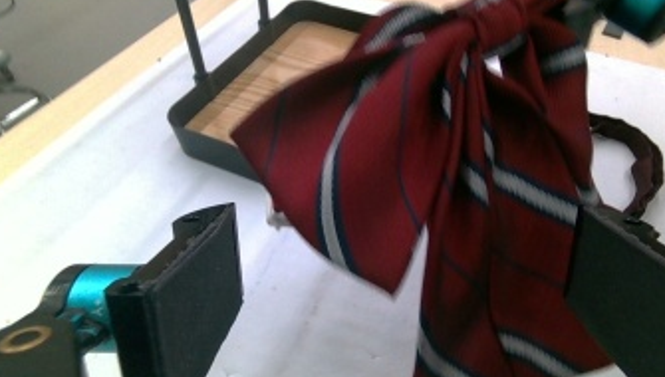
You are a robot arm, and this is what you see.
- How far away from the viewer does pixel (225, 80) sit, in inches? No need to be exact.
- 14 inches
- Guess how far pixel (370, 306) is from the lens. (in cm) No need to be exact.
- 25 centimetres
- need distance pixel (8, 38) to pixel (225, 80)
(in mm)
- 1702 millimetres
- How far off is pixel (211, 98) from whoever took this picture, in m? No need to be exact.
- 0.35 metres
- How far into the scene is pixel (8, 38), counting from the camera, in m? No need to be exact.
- 1.62 metres
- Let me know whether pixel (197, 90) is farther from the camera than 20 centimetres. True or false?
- true
